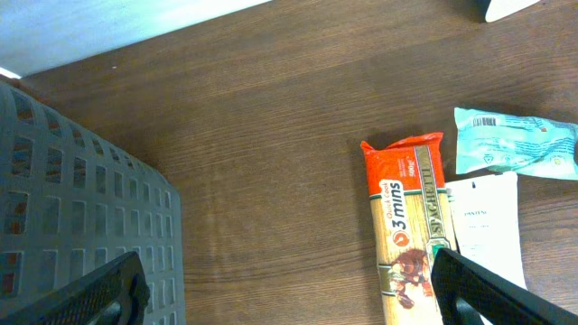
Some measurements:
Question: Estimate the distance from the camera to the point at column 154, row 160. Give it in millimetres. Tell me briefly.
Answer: 441 mm from the camera.

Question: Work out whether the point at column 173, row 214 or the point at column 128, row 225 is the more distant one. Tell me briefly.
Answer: The more distant is the point at column 173, row 214.

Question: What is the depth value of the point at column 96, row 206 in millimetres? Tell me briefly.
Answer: 237 mm or so.

